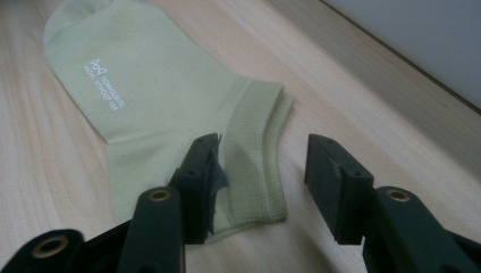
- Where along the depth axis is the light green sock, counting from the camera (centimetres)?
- 14.6 centimetres
